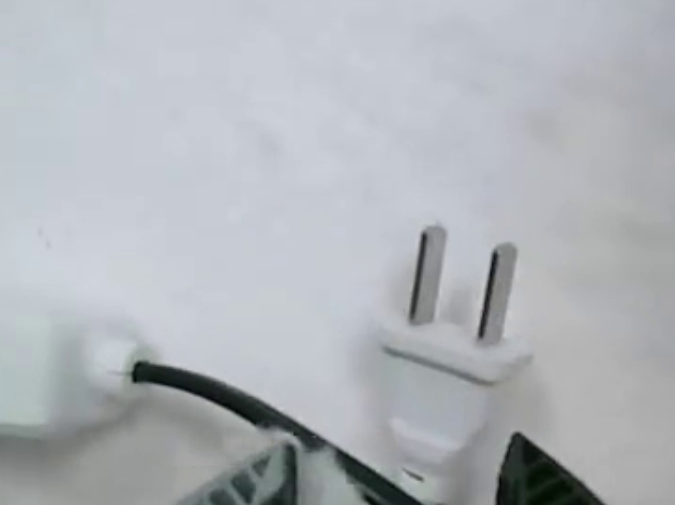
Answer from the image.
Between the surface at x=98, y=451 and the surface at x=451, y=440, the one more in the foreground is the surface at x=451, y=440.
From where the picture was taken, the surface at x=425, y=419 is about 13.7 cm away.
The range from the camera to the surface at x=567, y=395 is 14.7 cm.
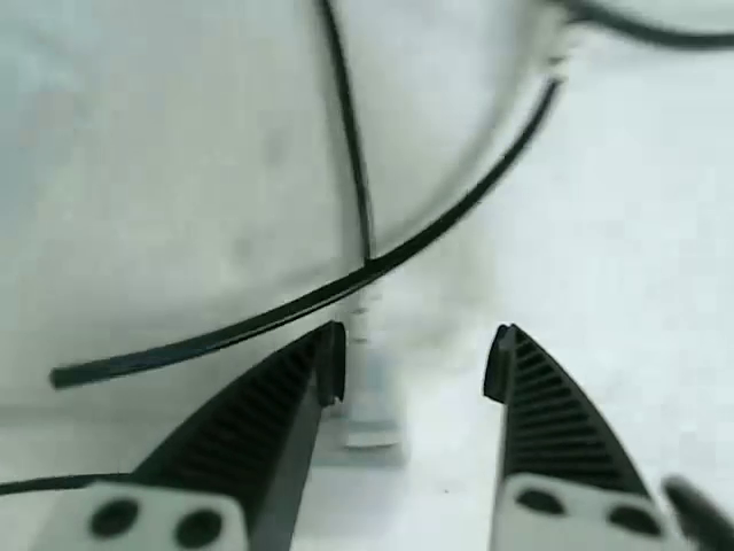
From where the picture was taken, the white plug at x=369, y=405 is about 16.1 cm away.
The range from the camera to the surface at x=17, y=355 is 16.1 cm.
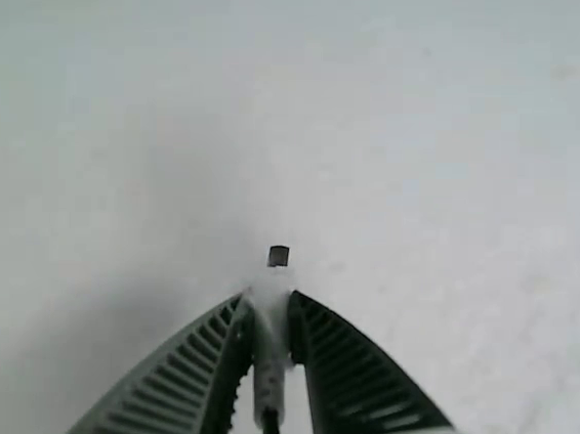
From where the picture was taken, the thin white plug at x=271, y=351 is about 12.1 cm away.
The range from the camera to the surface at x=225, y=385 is 9.6 cm.
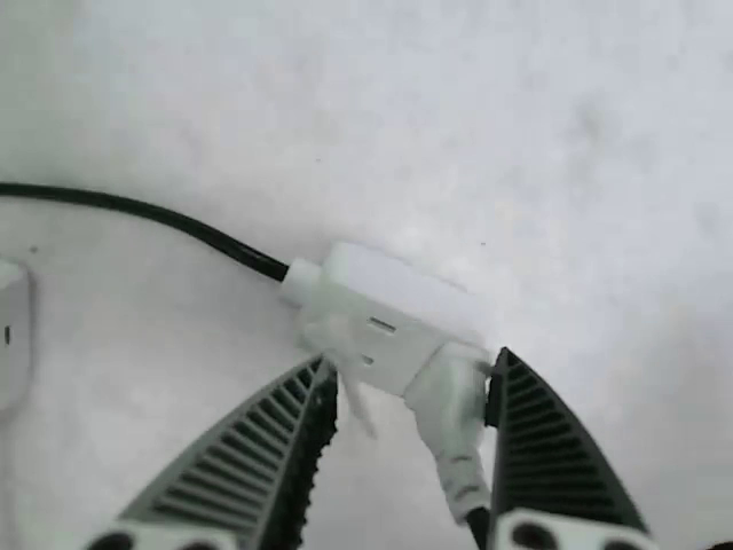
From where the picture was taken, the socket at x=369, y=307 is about 13.6 cm away.
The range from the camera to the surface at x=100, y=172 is 12.2 cm.
